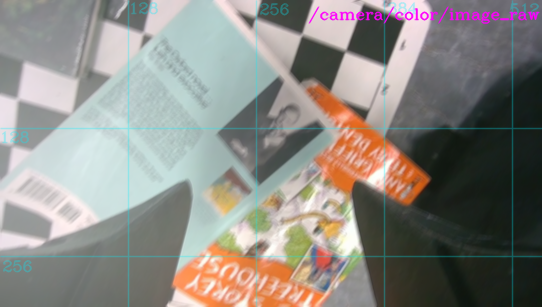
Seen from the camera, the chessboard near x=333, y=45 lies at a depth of 0.216 m.
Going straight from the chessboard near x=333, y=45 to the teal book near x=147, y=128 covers 0.152 m.
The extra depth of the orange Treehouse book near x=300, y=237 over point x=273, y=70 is 0.046 m.
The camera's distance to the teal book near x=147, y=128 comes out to 0.189 m.
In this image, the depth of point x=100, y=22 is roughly 0.196 m.
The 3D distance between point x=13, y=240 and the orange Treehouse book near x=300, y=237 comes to 0.237 m.
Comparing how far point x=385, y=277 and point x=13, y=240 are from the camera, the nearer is point x=385, y=277.
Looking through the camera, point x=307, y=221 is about 0.218 m away.
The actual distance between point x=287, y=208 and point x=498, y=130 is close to 0.172 m.
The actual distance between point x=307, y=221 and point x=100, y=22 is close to 0.212 m.
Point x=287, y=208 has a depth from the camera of 0.214 m.
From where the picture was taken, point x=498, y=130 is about 0.209 m away.
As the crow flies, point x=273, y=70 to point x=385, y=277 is 0.129 m.
